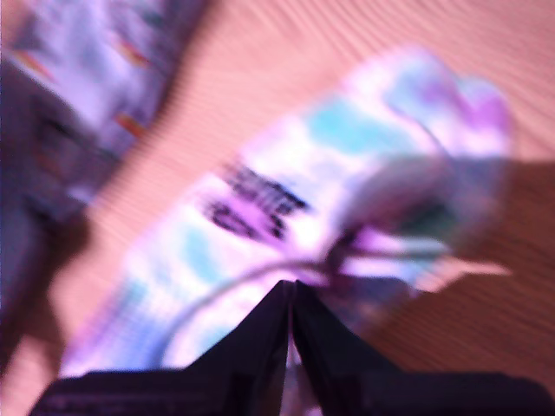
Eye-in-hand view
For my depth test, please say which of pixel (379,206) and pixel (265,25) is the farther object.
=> Pixel (265,25).
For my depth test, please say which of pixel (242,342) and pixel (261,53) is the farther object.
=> Pixel (261,53).
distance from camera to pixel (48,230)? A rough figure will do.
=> About 18cm.
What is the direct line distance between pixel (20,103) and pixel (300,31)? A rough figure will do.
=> About 12cm.
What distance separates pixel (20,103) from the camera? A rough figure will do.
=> About 16cm.
